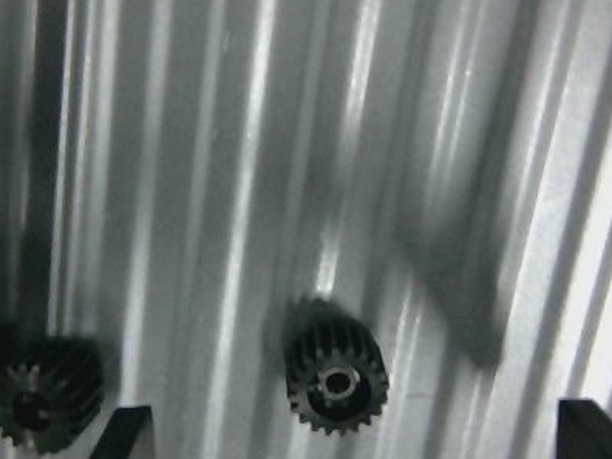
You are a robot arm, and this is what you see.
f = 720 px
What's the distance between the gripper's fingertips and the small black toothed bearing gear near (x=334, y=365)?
The distance from the fingertips to the small black toothed bearing gear near (x=334, y=365) is 2 cm.
